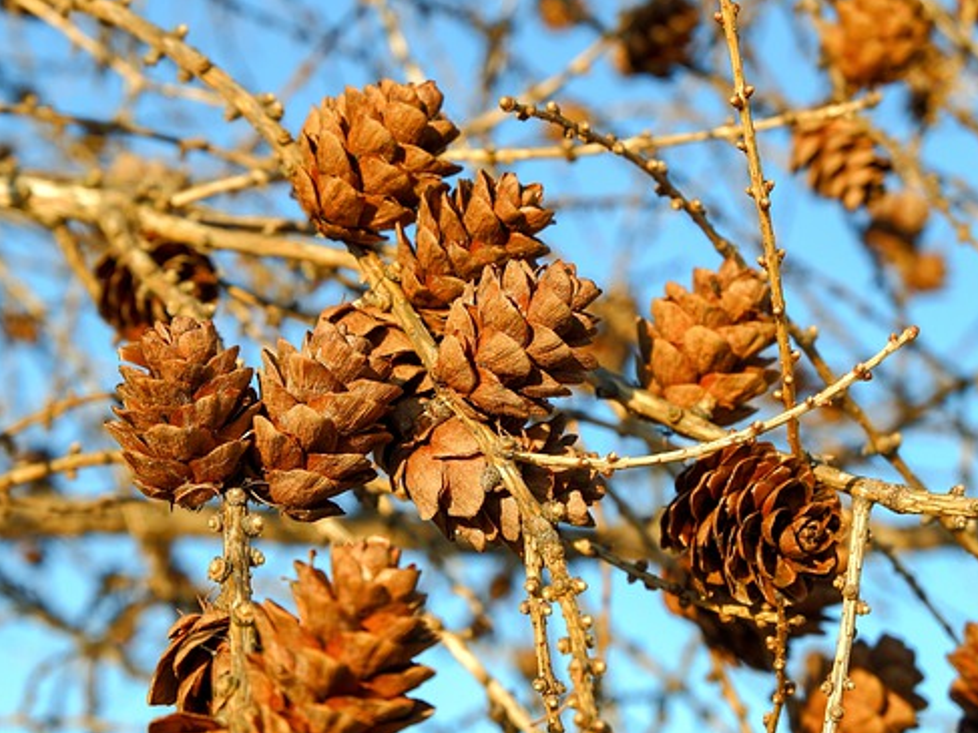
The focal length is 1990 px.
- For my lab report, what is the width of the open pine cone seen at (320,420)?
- 17 mm
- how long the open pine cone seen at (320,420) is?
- 27 mm
